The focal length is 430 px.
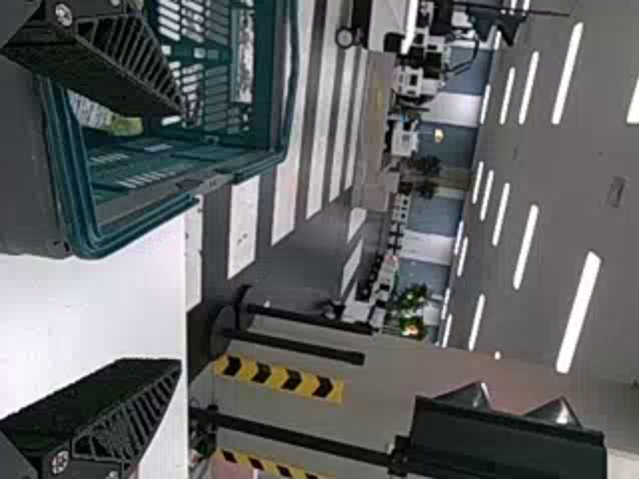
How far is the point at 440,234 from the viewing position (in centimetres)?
1330.7

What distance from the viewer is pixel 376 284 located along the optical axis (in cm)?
1057.1

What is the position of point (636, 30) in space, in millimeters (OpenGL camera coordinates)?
(2849, 1884, -3699)

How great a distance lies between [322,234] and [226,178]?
477.1 centimetres

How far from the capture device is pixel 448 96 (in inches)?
497.70

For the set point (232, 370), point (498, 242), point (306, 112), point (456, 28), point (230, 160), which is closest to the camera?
point (230, 160)

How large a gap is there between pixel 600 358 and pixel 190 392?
311.5 cm

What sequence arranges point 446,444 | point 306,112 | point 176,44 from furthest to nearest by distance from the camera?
1. point 306,112
2. point 446,444
3. point 176,44

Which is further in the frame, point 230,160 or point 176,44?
point 176,44

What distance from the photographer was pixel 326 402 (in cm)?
253.5

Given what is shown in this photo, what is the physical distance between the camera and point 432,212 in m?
13.28

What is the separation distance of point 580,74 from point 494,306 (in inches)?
155.75

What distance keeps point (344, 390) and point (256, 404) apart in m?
0.56

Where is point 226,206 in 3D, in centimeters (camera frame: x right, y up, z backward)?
(-51.9, 18.6, -247.4)

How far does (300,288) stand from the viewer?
4.49m

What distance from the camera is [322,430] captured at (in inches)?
101.13

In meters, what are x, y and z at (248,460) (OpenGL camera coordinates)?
(-0.440, -1.384, -2.732)

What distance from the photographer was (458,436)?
64.43 inches

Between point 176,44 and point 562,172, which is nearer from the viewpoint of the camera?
point 176,44

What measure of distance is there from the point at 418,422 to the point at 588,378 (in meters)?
1.86

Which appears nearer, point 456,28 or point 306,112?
point 306,112

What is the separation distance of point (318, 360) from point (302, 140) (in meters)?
1.81

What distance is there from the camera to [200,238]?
87.57 inches
